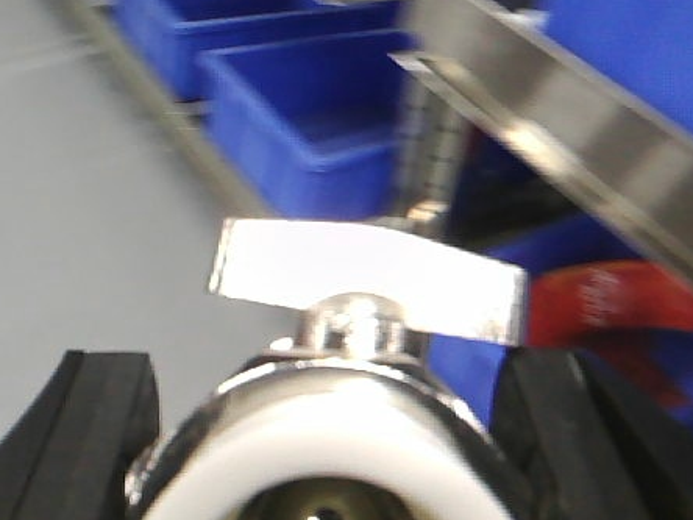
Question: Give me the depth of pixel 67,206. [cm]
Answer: 167.9 centimetres.

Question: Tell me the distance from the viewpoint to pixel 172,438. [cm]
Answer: 9.8 centimetres.

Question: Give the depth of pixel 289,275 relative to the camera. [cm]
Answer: 12.9 centimetres.

